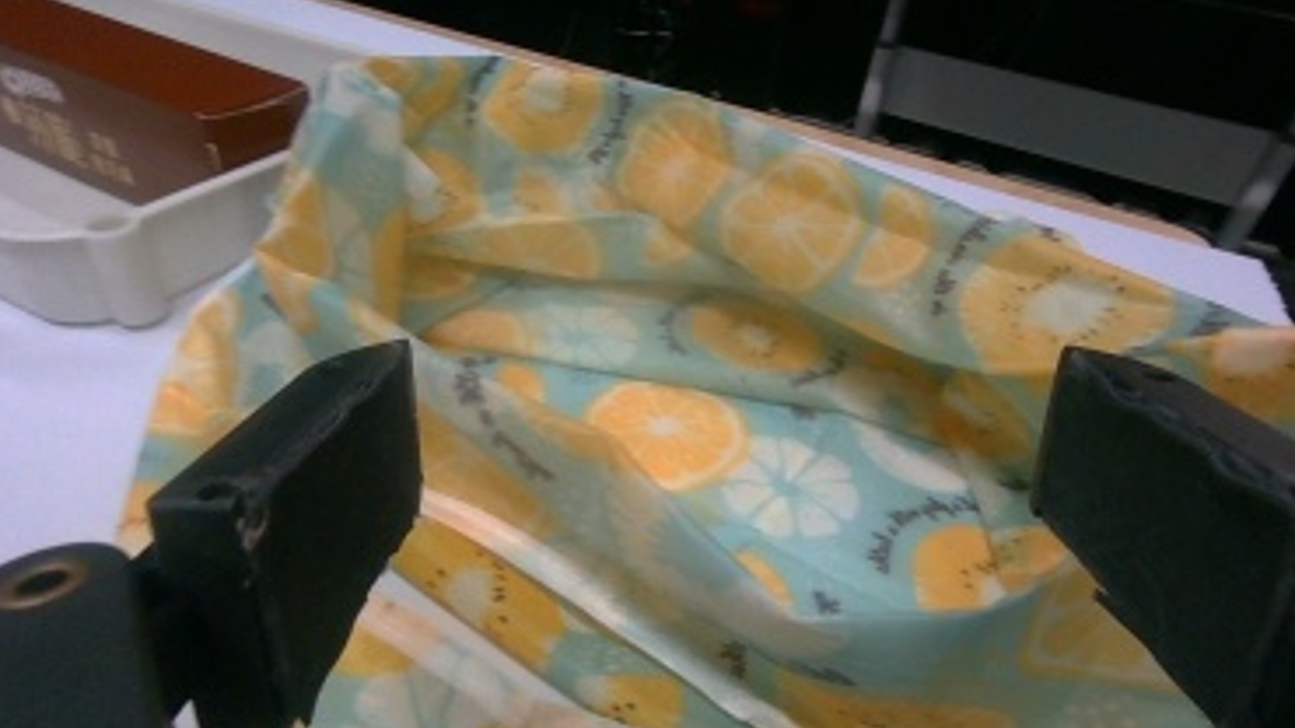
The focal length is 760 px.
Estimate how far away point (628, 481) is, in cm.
12.6
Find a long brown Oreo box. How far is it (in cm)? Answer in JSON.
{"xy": [103, 96], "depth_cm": 28.4}
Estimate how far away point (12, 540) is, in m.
0.189
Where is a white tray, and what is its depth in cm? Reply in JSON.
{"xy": [92, 257], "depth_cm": 23.8}
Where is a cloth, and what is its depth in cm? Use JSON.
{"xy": [740, 341], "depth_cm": 27.3}
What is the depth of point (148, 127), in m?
0.281
